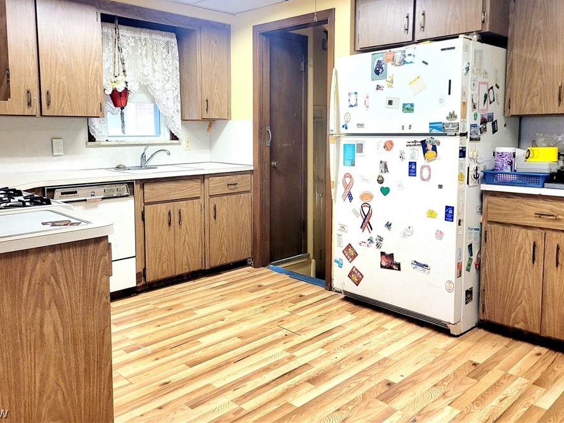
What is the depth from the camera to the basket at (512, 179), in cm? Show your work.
Edges: (482, 176), (548, 180)
Real size parallel to the image plane ≈ 38.4 cm
Apparent size = √((548 − 482)² + (180 − 176)²) = 66 px
Focal length ≈ 490 px
Depth = focal length × real size ÷ apparent size = 490 × 38.4 ÷ 66 = 285.1 cm
